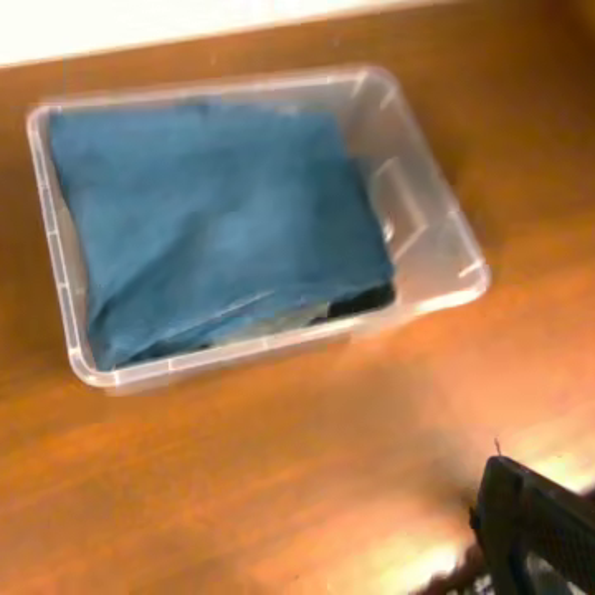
Would the hand remain short of the container at pixel column 43, row 166 following a 20 centimeters forward move along its axis? Write 1 for yes and 0 for no.
Answer:
1
Am I to the right of the container at pixel column 43, row 166, meaning I should slide left? Write 1 for yes and 0 for no.
Answer:
1
